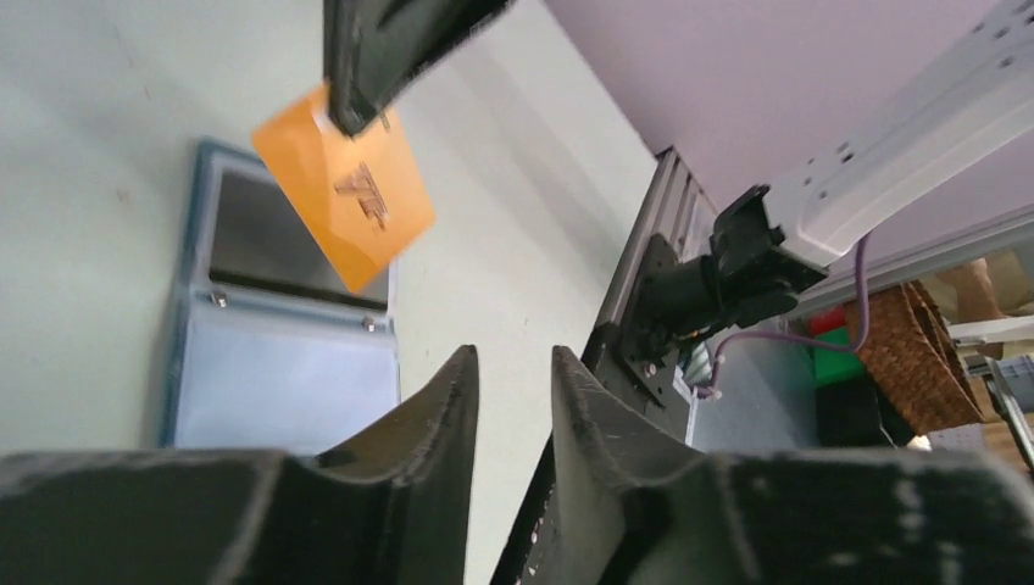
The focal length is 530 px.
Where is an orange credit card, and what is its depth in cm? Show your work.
Location: (350, 182)
Edges: (300, 215), (407, 143)
Size in pixels = √((407 − 300)² + (215 − 143)²) = 129 px
Actual size ≈ 5.2 cm
Depth = focal length × actual size / size in pixels = 530 × 5.2 / 129 = 21.4 cm
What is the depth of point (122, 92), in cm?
23.1
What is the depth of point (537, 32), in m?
0.56
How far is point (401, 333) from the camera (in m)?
0.29
